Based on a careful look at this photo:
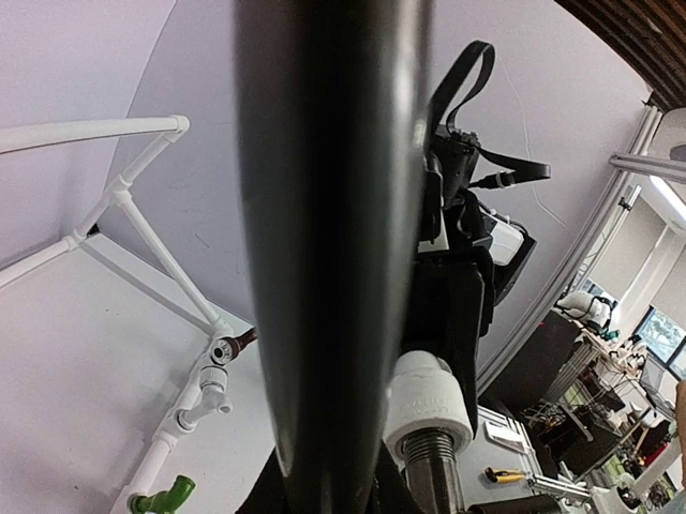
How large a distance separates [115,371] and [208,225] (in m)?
0.386

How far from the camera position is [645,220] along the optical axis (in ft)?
11.235

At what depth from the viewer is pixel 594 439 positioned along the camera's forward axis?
1.987m

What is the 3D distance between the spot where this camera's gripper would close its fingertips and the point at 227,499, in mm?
456

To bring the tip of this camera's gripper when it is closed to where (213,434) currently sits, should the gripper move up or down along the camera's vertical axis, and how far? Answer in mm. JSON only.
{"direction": "down", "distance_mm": 236}

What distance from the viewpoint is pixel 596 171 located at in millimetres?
648

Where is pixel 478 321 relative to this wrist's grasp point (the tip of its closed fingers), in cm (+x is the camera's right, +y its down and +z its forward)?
(7.4, -1.5, 8.1)

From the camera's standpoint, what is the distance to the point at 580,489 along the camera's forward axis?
695mm

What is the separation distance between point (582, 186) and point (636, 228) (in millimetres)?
4251

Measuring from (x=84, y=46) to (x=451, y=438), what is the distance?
75.0cm

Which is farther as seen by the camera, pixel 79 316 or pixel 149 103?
pixel 149 103

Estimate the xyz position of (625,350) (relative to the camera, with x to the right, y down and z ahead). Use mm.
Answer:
(2353, 809, 2216)

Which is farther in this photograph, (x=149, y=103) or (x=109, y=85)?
(x=149, y=103)

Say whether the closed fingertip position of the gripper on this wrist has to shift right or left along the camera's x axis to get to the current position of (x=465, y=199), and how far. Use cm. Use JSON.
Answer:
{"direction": "right", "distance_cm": 11.0}

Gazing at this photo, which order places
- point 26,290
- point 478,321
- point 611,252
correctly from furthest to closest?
point 611,252 → point 26,290 → point 478,321

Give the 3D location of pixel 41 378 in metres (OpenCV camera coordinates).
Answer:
(-0.432, 0.189, 0.396)

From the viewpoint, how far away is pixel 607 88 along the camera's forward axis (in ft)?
1.919

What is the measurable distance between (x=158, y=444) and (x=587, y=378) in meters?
3.011

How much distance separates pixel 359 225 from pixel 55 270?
0.789 meters

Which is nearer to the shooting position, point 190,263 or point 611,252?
point 190,263

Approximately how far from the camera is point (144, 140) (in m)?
0.743

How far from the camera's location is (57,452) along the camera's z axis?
1.069 feet

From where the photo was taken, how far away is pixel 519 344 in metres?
0.774

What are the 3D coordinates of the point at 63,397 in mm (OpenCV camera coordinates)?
(-390, 213, 398)

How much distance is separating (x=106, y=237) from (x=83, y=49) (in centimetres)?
45.7

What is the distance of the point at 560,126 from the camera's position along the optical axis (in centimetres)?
63.0

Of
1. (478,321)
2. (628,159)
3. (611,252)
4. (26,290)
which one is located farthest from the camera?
(611,252)
